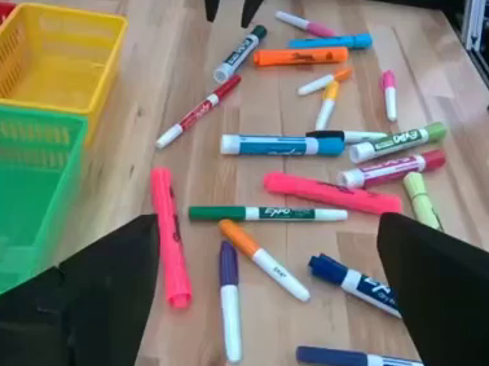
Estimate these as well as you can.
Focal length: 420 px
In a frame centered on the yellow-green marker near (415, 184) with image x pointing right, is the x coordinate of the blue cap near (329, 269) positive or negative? negative
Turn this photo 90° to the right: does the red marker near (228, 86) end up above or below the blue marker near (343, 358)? above
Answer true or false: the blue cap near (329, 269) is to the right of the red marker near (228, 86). true
